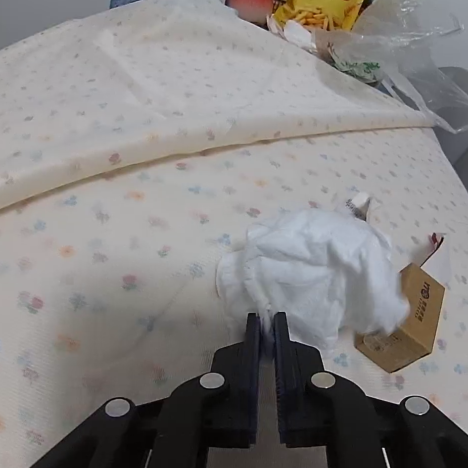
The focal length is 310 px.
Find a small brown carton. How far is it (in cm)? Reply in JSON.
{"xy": [397, 349], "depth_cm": 12.3}
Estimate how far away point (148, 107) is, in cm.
21.3
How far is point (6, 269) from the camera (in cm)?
10.5
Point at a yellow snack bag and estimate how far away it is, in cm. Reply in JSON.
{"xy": [331, 1], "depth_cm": 51.2}
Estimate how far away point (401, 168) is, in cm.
29.0
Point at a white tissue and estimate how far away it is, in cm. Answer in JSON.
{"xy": [322, 266], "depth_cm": 12.5}
